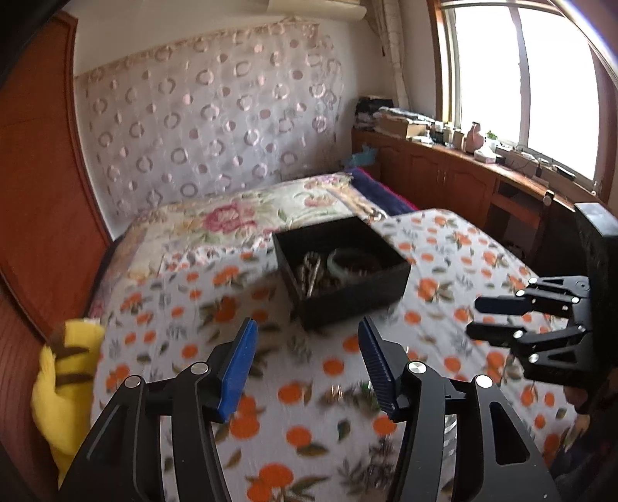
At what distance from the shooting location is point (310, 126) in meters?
1.88

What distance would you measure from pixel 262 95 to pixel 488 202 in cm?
183.4

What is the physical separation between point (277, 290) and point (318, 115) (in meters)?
2.06

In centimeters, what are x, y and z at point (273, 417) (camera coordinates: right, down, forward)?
(-3.1, 13.5, 17.5)

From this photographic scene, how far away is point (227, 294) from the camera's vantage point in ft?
0.99

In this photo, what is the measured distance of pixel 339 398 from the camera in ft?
0.61

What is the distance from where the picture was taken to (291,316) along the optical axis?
0.27 meters

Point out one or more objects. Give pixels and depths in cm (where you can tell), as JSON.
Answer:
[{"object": "yellow plush toy", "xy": [66, 386]}, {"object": "green bangle", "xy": [348, 259]}, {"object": "black open box", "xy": [348, 297], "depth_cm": 23.4}, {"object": "floral quilt", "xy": [240, 216], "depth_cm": 108.8}, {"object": "pearl strand", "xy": [313, 280]}]

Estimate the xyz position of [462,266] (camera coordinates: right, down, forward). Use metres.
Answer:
(0.239, 0.005, 0.315)

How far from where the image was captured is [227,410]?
2.57 inches

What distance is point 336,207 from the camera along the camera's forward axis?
1.10 metres

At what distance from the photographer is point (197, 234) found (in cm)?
99.2

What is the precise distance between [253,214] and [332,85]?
158.0 centimetres

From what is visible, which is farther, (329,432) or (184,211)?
(184,211)

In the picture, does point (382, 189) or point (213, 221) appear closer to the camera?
point (213, 221)

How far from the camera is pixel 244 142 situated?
5.865 ft

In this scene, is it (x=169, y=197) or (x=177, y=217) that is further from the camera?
(x=169, y=197)

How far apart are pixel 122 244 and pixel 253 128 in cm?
141.9
